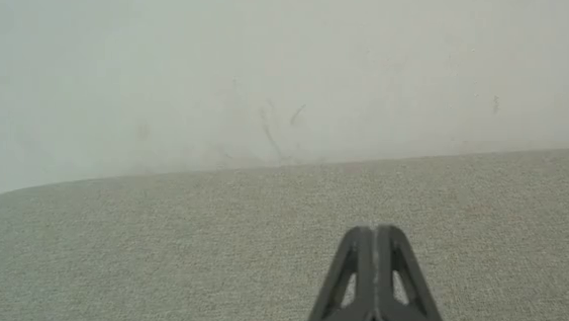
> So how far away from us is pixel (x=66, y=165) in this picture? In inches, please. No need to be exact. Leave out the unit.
26
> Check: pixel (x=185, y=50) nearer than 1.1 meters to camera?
yes
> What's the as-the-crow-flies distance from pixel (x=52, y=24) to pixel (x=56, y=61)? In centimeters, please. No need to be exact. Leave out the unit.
4
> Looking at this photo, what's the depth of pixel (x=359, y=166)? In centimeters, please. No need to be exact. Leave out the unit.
43
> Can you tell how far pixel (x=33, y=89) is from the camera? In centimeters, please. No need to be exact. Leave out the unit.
61
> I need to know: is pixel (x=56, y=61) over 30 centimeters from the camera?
yes
